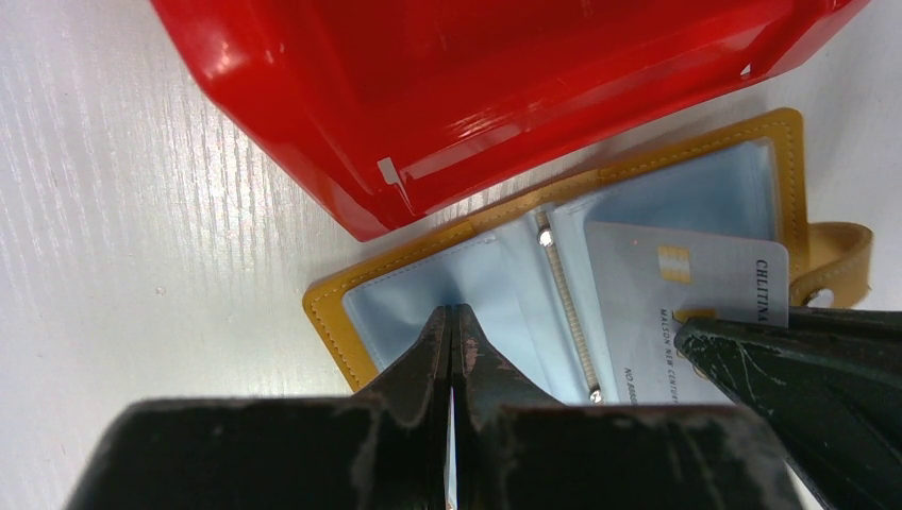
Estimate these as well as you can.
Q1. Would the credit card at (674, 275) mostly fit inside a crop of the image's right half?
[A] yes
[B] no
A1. A

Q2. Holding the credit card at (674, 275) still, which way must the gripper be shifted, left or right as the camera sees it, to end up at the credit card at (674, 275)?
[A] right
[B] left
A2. A

